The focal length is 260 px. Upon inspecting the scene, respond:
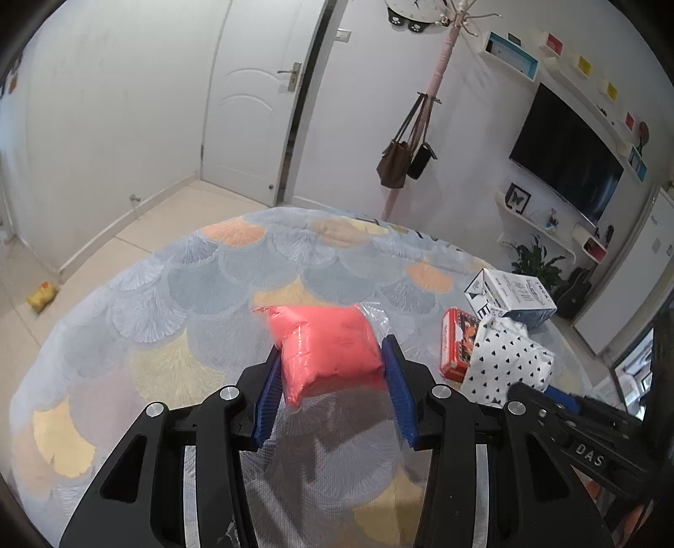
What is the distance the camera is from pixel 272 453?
0.105 metres

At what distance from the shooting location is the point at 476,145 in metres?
1.298

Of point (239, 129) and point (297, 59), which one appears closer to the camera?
point (297, 59)

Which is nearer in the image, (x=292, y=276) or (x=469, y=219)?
(x=292, y=276)

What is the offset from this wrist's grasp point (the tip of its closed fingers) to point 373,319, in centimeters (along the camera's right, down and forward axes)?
(2.0, -1.3, 0.6)

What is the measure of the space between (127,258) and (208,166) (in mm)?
1035

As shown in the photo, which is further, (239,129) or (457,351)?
(239,129)

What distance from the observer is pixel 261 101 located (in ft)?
4.309

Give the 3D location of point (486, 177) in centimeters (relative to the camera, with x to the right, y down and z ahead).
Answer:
(98.8, -67.1, 140.8)

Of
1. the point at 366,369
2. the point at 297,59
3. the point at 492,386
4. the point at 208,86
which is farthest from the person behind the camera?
the point at 208,86

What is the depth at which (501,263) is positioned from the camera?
5.718 ft

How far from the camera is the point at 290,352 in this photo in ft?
0.353

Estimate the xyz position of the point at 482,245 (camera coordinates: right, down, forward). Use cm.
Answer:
(108.9, -25.2, 170.5)

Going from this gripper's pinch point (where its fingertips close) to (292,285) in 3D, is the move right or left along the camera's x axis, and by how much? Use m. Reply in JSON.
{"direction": "left", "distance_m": 0.032}

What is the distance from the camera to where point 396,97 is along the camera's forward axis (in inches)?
48.35

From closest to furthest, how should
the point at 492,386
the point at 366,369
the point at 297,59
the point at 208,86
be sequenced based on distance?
the point at 366,369 → the point at 492,386 → the point at 297,59 → the point at 208,86

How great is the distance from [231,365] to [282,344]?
4.4 centimetres

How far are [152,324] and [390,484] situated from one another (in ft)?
0.549

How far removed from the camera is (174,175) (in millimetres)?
1531

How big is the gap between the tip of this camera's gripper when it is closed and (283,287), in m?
0.074

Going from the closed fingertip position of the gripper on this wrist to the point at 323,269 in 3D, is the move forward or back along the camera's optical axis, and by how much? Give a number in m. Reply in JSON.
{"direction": "forward", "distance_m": 0.082}

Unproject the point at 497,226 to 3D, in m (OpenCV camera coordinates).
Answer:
(1.164, -0.376, 1.591)

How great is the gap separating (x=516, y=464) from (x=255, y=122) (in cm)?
183.6

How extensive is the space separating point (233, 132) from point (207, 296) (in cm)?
181.5

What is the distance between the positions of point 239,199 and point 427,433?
192.9 centimetres

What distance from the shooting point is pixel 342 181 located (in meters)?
1.651

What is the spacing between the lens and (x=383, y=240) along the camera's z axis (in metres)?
0.267
